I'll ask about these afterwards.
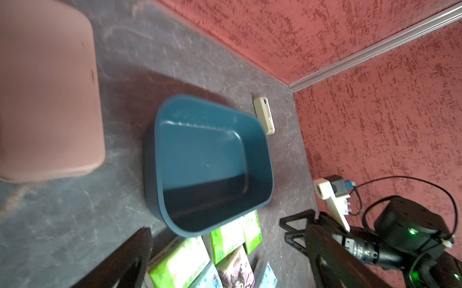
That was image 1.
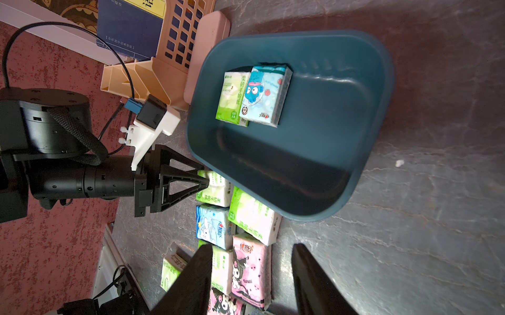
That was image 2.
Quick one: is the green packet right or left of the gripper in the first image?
right
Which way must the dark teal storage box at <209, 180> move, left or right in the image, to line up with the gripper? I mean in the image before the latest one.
right
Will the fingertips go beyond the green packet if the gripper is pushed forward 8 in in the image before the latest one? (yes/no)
Yes.
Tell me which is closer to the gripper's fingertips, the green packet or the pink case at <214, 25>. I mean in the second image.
green packet
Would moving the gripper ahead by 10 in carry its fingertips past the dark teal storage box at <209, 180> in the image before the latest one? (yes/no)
Yes.
